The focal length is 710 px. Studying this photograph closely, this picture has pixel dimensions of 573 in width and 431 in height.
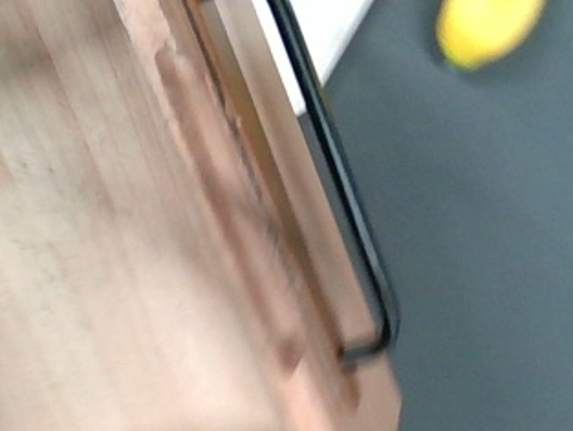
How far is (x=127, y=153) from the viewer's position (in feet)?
1.15

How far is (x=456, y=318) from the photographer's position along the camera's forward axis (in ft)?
1.86

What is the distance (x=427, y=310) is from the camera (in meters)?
0.57

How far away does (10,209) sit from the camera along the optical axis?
1.214 ft

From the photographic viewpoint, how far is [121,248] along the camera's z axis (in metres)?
0.36

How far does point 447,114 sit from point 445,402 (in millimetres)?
235

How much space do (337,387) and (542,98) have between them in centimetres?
31.6

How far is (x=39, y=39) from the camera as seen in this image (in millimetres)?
341

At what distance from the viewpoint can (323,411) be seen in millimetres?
257

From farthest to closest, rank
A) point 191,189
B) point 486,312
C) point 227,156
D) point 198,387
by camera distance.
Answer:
1. point 486,312
2. point 198,387
3. point 191,189
4. point 227,156

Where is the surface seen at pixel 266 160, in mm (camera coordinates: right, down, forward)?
(-9, -22, 296)

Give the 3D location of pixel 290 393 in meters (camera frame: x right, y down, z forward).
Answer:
(0.001, 0.064, 0.250)

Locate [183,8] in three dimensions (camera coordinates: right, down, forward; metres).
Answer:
(-0.035, -0.070, 0.249)

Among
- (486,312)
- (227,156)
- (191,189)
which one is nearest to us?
(227,156)

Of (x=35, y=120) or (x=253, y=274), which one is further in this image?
(x=35, y=120)

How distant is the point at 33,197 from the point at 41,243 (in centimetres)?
2.5

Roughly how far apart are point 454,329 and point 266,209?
1.182 feet

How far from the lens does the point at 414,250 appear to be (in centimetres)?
55.9

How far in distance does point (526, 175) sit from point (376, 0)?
16.5 cm

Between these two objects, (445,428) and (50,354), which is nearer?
(50,354)

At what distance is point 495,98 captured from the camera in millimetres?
521

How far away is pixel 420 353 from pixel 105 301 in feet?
0.98

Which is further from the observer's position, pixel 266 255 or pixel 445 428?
pixel 445 428
